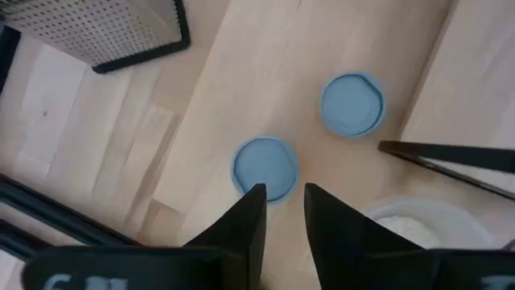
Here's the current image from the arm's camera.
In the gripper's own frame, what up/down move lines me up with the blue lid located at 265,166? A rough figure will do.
Down 2 in.

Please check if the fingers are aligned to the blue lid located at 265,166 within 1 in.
No.

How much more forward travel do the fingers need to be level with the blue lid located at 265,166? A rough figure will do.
5 in.

